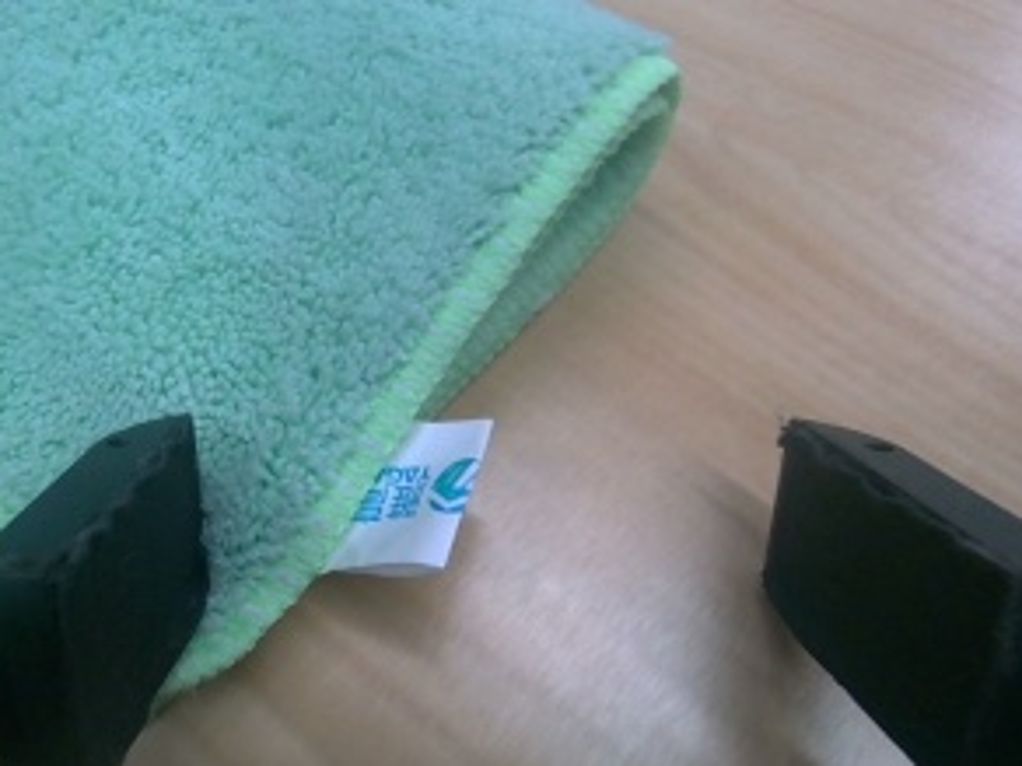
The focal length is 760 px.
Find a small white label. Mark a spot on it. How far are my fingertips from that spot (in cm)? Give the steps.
Where the fingertips would meet: pixel (481, 477), depth ≈ 11.2 cm
Small white label: pixel (418, 494), depth ≈ 8.9 cm
Forward = object depth - fingertip depth = 8.9 - 11.2 = -2.3 cm
Right of the fingertips ≈ -0.9 cm
Down from the fingertips ≈ 0.0 cm
Distance = √(forward² + right² + down²) = √((-2.3)² + (-0.9)² + 0.0²) = 2.5 cm
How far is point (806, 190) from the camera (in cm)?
13.2
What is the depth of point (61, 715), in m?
0.061
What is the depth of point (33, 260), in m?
0.102
